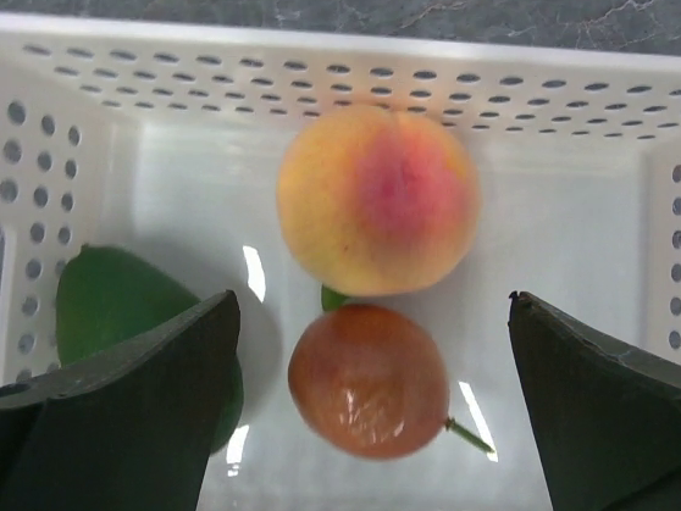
tool tip to the peach @ <380, 193> along axis: 3.2cm
tool tip to the basket @ <138, 135> along axis: 10.5cm
the basket @ <138, 135> L/R: Left
fingertips to the brown fruit @ <369, 383>: 4.2cm
